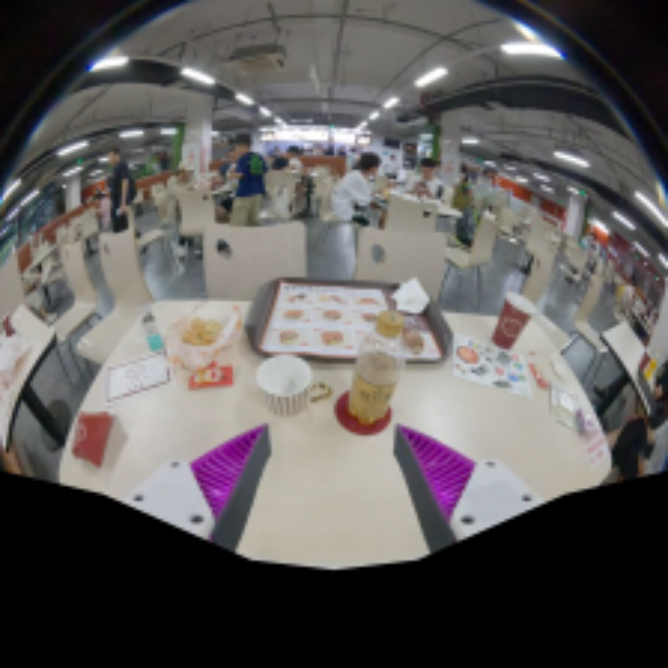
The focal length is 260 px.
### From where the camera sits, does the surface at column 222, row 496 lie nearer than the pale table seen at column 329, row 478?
yes

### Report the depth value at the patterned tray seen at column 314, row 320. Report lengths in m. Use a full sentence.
The patterned tray seen at column 314, row 320 has a depth from the camera of 0.564 meters.

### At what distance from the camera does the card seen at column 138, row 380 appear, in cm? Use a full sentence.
In this image, the depth of the card seen at column 138, row 380 is roughly 38.3 centimeters.

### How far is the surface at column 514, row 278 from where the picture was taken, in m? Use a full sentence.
The surface at column 514, row 278 appears at a camera distance of 3.279 meters.

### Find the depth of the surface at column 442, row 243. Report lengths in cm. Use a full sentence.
The range from the camera to the surface at column 442, row 243 is 85.7 centimeters.

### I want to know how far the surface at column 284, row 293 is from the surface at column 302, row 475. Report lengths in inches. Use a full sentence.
The straight-line distance between the surface at column 284, row 293 and the surface at column 302, row 475 is 17.9 inches.

